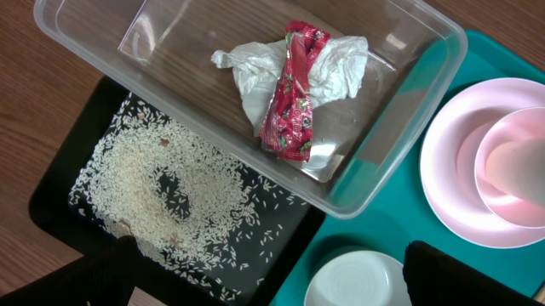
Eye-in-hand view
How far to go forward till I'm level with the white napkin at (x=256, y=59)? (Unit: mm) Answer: about 202 millimeters
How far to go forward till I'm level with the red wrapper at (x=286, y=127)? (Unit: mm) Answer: about 181 millimeters
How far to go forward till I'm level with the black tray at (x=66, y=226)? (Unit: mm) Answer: about 173 millimeters
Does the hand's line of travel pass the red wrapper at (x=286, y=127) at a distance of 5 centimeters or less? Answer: yes
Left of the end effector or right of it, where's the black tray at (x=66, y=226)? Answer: left
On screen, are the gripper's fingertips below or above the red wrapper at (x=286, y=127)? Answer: below
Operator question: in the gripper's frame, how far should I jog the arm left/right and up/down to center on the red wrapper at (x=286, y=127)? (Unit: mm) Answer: 13 millimeters to the right / 23 millimeters down
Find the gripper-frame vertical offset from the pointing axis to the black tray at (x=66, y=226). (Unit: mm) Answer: 141 millimeters down
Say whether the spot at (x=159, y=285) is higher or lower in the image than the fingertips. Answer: lower
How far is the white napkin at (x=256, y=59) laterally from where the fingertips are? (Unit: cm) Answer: 1.6 centimeters to the left
